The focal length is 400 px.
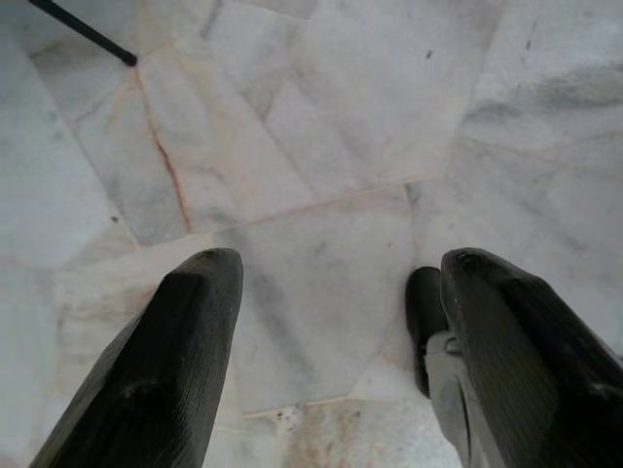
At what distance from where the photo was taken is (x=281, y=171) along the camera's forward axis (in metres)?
0.686

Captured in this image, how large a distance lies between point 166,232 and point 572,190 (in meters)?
0.689

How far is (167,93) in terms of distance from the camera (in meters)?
0.756

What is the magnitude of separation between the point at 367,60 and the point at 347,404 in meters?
0.589

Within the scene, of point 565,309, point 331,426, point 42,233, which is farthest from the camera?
point 42,233

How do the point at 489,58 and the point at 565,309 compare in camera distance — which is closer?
the point at 565,309

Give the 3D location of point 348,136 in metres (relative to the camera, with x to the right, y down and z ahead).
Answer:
(0.062, -0.163, 0.677)

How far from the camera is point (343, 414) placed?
2.045ft

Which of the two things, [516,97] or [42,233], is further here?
[42,233]

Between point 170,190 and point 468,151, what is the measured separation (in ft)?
1.733

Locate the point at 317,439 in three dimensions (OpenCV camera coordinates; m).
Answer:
(0.007, 0.337, 0.626)

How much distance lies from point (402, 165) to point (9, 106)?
84.8cm

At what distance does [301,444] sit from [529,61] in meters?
0.741

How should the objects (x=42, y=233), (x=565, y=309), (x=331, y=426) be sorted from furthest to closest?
(x=42, y=233), (x=331, y=426), (x=565, y=309)

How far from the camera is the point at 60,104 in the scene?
815mm

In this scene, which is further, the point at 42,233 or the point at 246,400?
the point at 42,233

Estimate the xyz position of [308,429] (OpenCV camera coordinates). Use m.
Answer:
(-0.008, 0.323, 0.630)

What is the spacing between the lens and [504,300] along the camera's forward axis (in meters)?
0.071

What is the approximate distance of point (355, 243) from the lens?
64.6 cm

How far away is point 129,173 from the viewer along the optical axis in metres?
0.742

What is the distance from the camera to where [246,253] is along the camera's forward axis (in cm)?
67.1

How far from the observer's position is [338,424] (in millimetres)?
623

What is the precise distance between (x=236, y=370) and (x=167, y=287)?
24.74 inches
